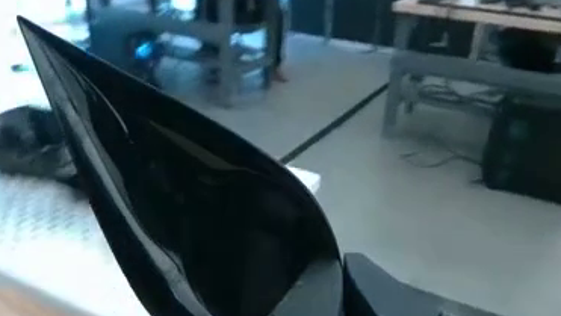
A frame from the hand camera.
Along the camera's viewing axis, the plate @ (179, 191) is 0.4 feet out.
In this image, the depth of the spot at pixel (342, 219) is roughly 7.5 feet.
The spot at pixel (245, 304) is at a depth of 0.4 feet.
The spot at pixel (377, 17) is at a depth of 15.7 feet.
